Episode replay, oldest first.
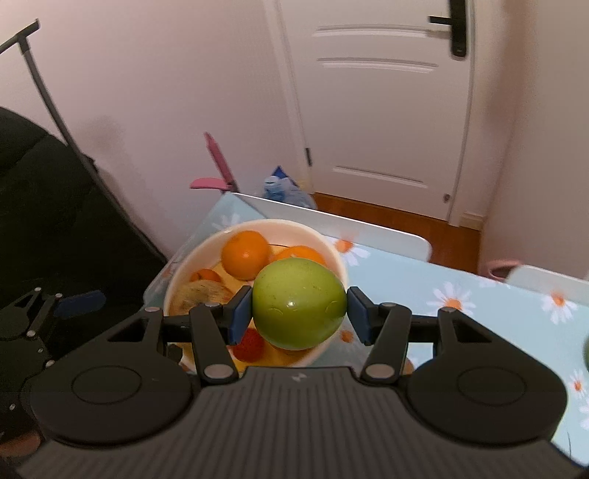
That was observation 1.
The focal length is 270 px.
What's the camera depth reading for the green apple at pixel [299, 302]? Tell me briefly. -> Somewhere near 0.122 m.
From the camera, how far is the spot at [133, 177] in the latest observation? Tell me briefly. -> It's roughly 0.688 m from the lens.
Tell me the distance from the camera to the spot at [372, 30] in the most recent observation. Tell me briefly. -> Around 0.826 m.
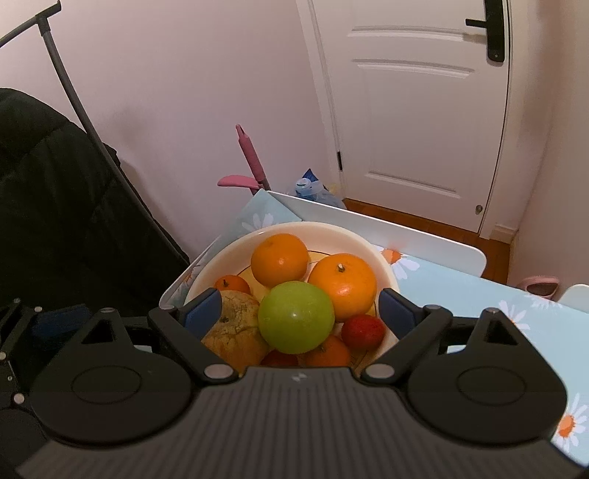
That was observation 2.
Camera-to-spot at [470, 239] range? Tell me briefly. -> The depth is 1.175 m.
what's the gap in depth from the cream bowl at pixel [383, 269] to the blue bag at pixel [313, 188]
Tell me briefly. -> The blue bag at pixel [313, 188] is farther by 0.691 m.
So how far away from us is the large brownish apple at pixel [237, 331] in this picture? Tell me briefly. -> Around 0.190 m.
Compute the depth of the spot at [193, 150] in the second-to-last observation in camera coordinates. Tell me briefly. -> The depth is 0.871 m.
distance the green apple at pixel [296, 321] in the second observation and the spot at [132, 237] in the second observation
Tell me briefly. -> Around 0.470 m, point to point.
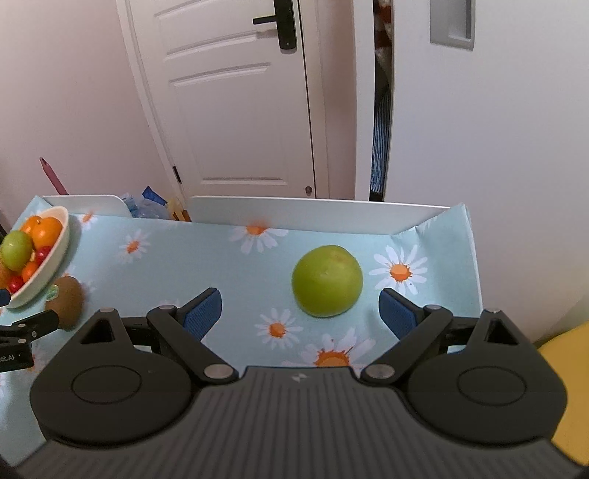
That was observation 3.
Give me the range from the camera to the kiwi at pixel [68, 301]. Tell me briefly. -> Depth: 0.200 m.
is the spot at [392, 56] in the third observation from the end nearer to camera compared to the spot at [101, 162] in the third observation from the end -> Nope
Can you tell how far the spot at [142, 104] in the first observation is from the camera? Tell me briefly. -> It's about 0.642 m away.
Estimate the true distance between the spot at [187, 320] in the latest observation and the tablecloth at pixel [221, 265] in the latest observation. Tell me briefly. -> 0.164 m
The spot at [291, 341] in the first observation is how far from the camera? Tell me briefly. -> Estimated at 0.125 m.
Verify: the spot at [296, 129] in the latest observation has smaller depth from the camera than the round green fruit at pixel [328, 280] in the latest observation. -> Nope
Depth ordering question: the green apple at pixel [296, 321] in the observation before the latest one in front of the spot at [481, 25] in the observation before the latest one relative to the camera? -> Yep
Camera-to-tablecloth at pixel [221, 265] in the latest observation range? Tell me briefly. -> 0.257 m from the camera.
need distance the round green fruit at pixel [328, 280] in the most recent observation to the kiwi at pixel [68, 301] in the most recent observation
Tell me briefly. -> Best guess: 0.259 m.
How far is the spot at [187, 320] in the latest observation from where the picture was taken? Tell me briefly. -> It's 0.096 m away.
